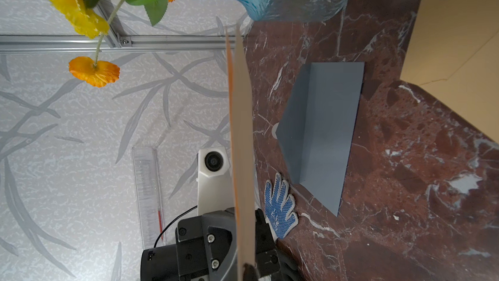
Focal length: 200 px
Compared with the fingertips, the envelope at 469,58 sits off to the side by 18 centimeters right.
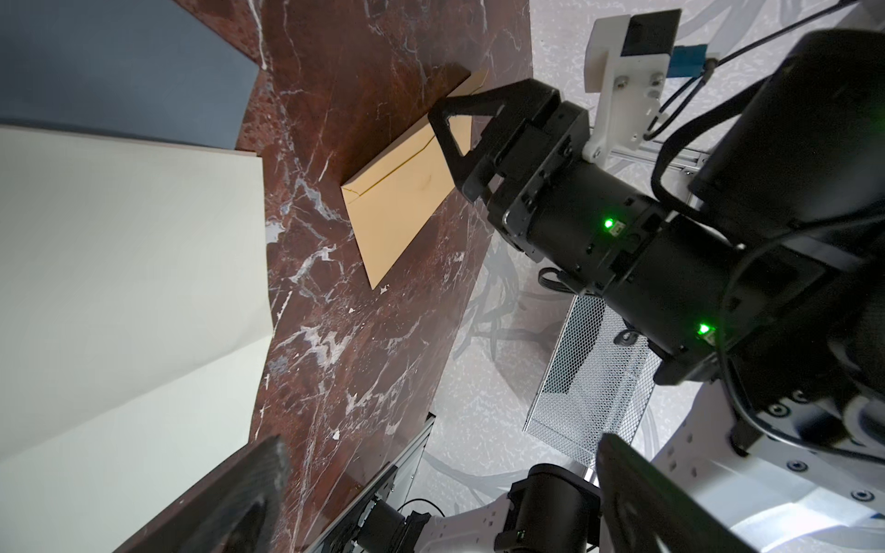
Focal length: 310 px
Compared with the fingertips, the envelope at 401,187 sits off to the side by 4 centimeters left.
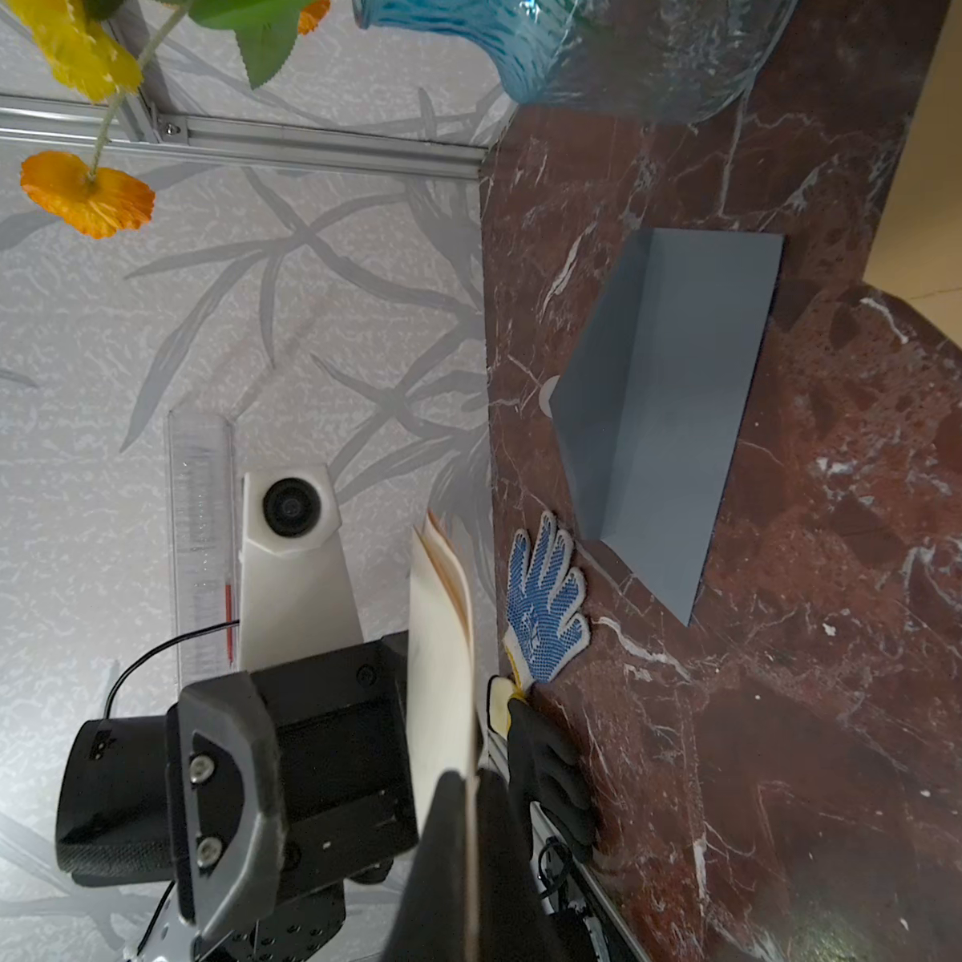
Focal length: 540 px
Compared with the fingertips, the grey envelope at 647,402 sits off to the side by 12 centimeters right.
